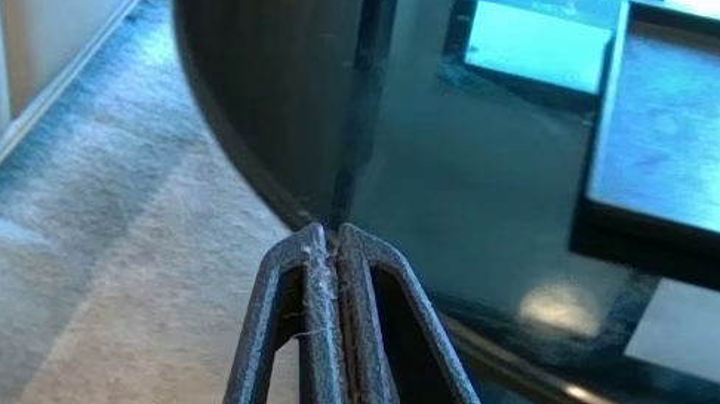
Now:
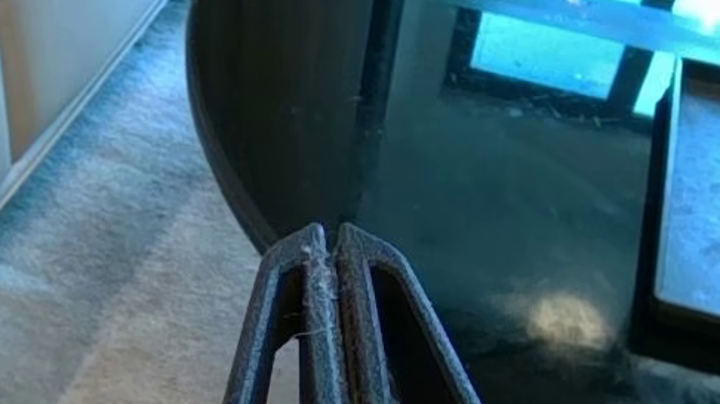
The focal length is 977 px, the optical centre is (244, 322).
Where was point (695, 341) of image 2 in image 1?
[628, 240]
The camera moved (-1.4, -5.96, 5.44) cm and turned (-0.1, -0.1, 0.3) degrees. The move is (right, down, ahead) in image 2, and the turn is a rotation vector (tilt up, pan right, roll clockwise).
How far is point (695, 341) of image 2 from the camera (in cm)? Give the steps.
Match in image 1: (628, 240)
Lens distortion: small
Corrected for the turn = (628, 240) rotated by (0.1, 0.1, -0.3) degrees = (630, 236)
Shift in y = 236 − 341 = -105 px
Pixels from centre = 236 − 322 = -86 px
Depth = (focal length × move down − pixels from centre × move ahead) ÷ shift = (977 × (-5.96) − (-86) × 5.44) ÷ (-105) = (-5822.92 − (-467.84)) ÷ (-105) = -5355.08 ÷ (-105) = 51.0 cm
